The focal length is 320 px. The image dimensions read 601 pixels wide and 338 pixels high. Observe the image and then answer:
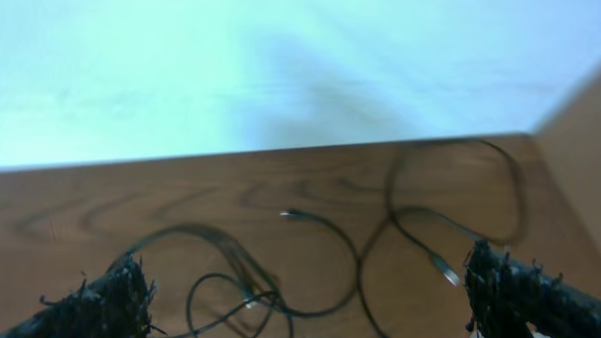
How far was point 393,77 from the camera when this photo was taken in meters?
0.458

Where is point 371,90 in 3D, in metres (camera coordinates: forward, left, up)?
(0.474, -0.105, 0.116)

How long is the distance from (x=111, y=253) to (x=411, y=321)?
1.430 feet

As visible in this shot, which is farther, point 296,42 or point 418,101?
point 418,101

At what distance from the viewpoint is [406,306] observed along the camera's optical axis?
1.470 feet

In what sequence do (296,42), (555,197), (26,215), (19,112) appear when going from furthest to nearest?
1. (555,197)
2. (26,215)
3. (19,112)
4. (296,42)

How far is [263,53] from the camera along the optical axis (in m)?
0.392

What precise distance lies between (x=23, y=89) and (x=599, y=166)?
2.731 ft

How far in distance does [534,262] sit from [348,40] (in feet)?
1.444

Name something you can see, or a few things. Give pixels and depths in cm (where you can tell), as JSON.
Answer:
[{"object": "cables", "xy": [358, 277]}, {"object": "pale wall", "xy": [282, 70], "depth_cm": 41.8}]

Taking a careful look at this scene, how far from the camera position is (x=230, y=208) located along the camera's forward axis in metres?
0.506

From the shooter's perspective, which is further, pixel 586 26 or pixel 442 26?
pixel 586 26

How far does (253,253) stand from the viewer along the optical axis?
1.552 feet

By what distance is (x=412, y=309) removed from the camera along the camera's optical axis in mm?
446

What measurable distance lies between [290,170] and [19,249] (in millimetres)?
416

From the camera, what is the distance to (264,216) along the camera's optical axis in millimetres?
503

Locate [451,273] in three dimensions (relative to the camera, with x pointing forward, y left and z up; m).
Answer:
(0.476, -0.226, -0.156)

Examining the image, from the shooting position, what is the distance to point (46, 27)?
32.8 centimetres
